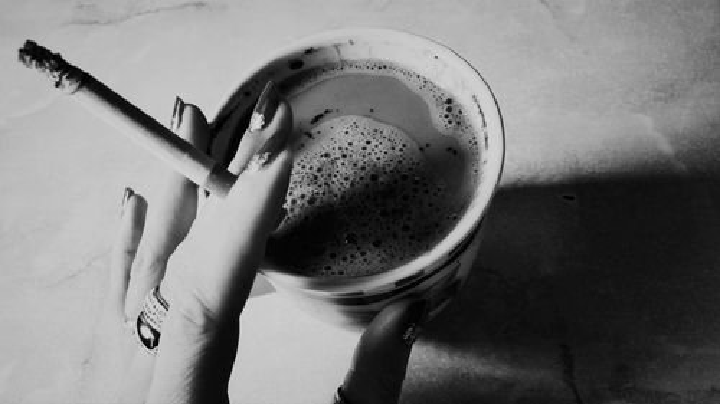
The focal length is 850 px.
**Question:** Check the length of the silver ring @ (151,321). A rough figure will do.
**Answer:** About 2 centimeters

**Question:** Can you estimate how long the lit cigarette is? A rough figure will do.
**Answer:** About 7 centimeters

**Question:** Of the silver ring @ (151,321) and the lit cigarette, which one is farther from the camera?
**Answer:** The silver ring

